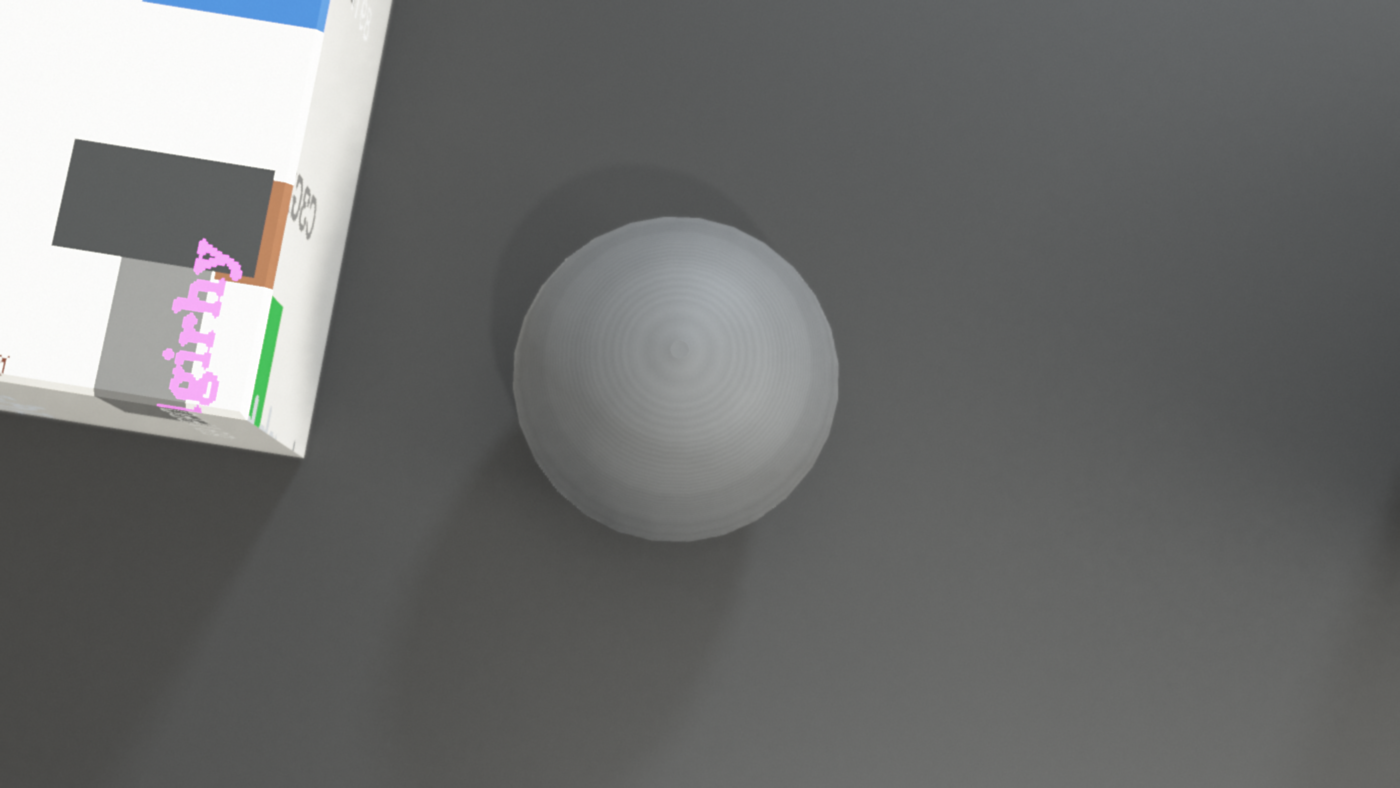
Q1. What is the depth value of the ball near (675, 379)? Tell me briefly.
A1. Looks like 7.9 inches.

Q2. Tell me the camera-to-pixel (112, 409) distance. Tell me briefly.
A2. I'd estimate 8.4 inches.

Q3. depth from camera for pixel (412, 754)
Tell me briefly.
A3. Pixel (412, 754) sits about 9.1 inches away.

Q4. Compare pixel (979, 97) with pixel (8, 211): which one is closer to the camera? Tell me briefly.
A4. It looks like pixel (8, 211) is nearer.

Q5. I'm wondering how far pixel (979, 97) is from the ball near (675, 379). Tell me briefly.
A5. 2.9 inches

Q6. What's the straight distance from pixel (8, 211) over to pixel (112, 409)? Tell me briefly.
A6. About 1.0 inches.

